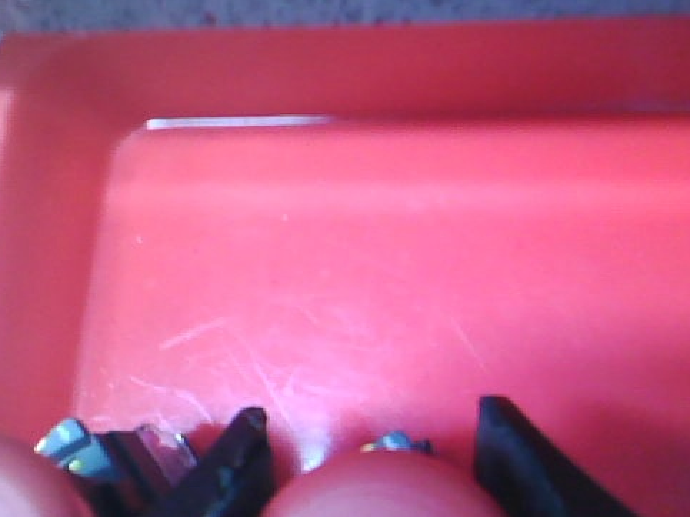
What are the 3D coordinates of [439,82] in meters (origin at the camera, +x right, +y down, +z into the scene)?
(0.022, -0.041, 0.164)

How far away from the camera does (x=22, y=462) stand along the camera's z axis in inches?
3.61

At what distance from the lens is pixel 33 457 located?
0.093 metres

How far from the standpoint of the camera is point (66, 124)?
0.592 ft

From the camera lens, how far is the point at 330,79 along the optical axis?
6.55 inches

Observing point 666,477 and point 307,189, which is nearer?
point 666,477

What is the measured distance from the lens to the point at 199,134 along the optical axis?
0.601ft

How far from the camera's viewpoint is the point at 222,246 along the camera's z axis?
0.174 meters

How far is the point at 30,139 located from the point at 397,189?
89 mm

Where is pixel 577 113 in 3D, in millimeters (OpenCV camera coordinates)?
(56, -35, 169)

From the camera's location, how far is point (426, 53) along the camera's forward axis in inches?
6.09

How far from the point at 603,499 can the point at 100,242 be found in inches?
5.46

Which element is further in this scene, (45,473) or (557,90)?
(557,90)

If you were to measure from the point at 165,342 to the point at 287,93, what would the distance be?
6.7 centimetres

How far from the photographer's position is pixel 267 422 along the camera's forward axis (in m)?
0.106

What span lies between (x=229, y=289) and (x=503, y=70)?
0.082 m

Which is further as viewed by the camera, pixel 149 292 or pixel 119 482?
pixel 149 292
